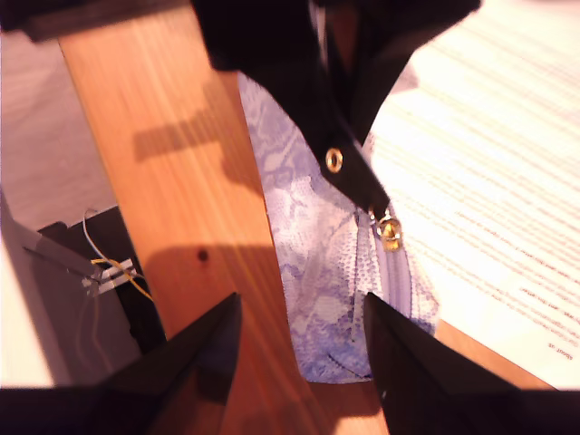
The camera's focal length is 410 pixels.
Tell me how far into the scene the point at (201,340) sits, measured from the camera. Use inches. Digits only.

3.8

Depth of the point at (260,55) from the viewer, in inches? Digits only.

4.3

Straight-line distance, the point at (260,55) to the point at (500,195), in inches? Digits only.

8.0

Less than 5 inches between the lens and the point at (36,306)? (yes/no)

No.

